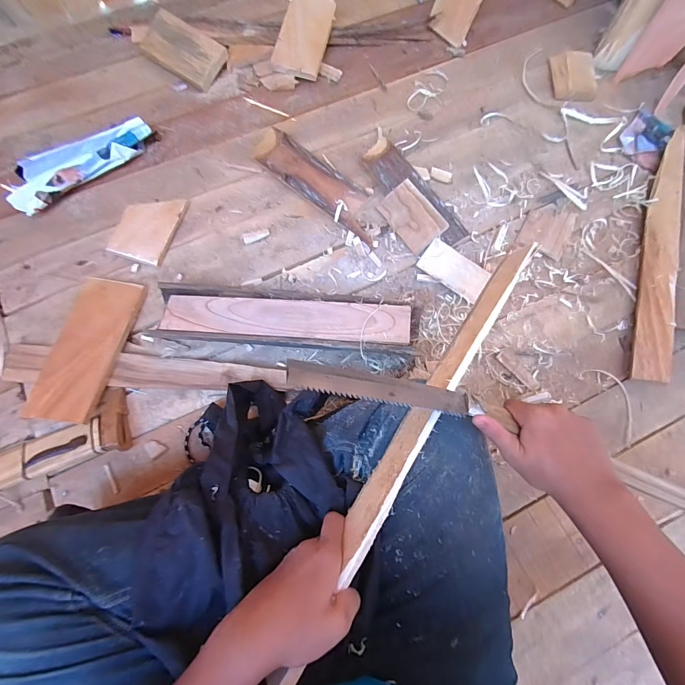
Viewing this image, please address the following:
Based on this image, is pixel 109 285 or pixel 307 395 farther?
pixel 109 285

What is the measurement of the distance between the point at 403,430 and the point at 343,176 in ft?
1.721

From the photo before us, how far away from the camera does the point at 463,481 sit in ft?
1.206

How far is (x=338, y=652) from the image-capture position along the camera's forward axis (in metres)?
0.331

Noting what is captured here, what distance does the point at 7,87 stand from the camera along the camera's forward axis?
76.2 centimetres

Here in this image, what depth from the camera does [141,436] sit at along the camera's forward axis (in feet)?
1.830

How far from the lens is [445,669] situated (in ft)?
1.065

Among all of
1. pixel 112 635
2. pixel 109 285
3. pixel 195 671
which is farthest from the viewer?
pixel 109 285

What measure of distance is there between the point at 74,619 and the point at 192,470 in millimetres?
150

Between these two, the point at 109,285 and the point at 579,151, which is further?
the point at 579,151

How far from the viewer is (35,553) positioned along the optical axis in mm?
319

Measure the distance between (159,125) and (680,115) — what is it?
1089mm

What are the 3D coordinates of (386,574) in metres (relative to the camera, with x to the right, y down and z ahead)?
(0.044, 0.232, 0.348)

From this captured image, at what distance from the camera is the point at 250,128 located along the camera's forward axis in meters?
0.734

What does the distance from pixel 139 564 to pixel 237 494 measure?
0.342ft

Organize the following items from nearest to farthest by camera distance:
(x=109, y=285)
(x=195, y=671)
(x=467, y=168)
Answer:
1. (x=195, y=671)
2. (x=109, y=285)
3. (x=467, y=168)

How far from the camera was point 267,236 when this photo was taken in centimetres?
65.9

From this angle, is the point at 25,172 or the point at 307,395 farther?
the point at 25,172

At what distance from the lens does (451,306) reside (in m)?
0.622

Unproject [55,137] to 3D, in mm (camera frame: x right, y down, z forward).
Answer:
(-569, -406, 726)

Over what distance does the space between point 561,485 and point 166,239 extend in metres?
0.691

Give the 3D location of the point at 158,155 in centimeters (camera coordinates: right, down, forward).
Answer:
(-36.0, -36.5, 71.3)

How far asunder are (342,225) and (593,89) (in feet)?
2.061
